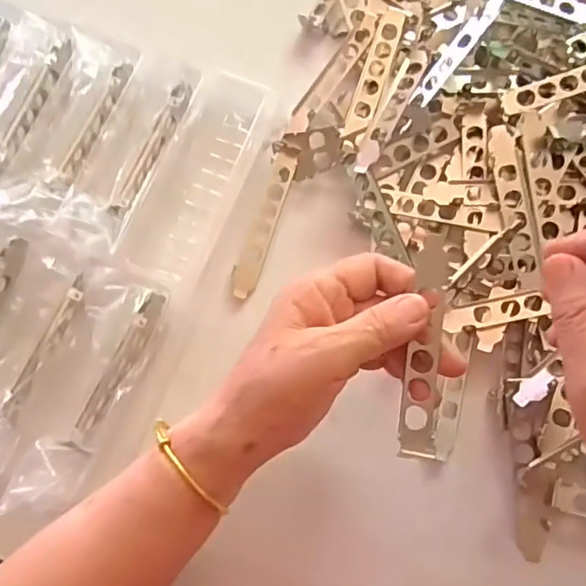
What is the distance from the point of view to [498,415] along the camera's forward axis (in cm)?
37.8

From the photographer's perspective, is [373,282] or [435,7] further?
[435,7]

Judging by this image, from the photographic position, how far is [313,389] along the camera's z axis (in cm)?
27.8

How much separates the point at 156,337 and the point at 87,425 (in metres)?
0.076

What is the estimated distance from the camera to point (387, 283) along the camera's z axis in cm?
31.1

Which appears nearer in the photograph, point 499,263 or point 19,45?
point 499,263

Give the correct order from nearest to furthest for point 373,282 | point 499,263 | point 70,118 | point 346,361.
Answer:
point 346,361 → point 373,282 → point 499,263 → point 70,118

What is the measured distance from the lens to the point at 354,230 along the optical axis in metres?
0.436

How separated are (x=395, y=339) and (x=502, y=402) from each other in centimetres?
13.9

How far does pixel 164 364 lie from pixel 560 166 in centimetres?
31.6

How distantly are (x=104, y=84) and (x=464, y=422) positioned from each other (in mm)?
373

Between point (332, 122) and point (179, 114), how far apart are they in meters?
0.118

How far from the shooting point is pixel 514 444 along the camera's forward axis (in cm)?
37.3

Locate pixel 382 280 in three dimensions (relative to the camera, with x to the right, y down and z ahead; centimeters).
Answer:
(5.1, -0.6, 31.1)

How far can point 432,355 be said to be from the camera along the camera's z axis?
298 millimetres

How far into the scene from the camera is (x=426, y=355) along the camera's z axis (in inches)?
11.80

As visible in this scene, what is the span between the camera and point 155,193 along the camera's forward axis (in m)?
0.427

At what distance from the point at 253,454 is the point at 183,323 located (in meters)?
0.147

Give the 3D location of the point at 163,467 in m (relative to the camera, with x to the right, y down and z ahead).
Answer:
(-0.069, 0.095, 0.296)

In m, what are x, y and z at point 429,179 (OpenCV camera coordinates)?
(0.105, -0.086, 0.426)

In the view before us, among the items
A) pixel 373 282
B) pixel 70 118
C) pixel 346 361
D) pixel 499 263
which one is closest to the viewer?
pixel 346 361

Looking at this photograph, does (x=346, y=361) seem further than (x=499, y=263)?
No

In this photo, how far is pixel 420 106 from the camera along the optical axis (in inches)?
16.57
